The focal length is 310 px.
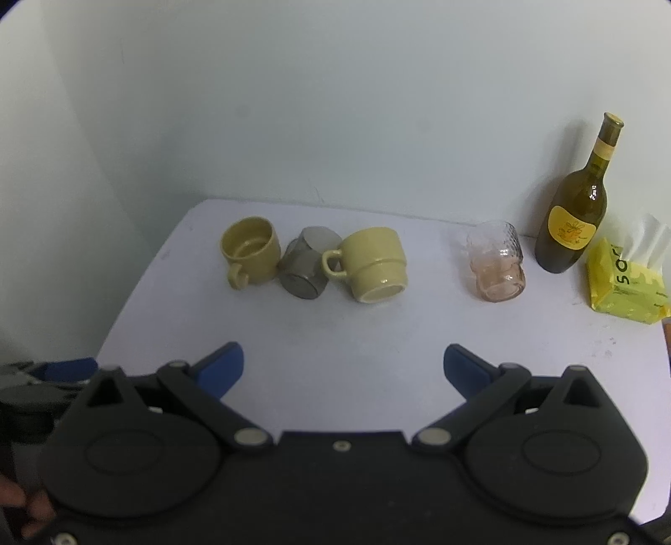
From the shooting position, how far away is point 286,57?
0.335 metres

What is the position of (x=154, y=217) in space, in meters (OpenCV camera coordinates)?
(-0.469, -0.165, 0.660)

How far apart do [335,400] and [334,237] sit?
0.713 feet

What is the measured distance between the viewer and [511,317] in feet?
1.292

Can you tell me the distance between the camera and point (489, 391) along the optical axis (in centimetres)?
7.4

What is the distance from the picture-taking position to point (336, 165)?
46.4 cm

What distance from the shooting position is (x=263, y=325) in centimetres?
43.4

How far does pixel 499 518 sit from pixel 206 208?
0.659m

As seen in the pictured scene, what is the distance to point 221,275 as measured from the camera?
1.615ft

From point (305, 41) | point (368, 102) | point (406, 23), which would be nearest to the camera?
point (406, 23)

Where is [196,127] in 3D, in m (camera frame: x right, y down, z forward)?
(-0.255, -0.272, 0.449)

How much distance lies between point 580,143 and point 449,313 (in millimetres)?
322

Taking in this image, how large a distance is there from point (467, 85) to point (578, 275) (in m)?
0.356

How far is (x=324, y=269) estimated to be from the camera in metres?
0.386

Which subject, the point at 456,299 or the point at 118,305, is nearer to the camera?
the point at 456,299

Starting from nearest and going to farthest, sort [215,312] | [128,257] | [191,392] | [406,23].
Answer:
[191,392] < [406,23] < [215,312] < [128,257]

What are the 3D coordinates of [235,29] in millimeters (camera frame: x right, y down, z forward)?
(-148, -350, 302)

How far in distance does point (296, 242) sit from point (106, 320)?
2.716 feet

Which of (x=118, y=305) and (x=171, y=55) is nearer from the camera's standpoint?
(x=171, y=55)

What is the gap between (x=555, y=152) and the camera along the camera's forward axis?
0.341m

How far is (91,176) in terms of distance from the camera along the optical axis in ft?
1.895

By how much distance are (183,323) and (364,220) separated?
345mm
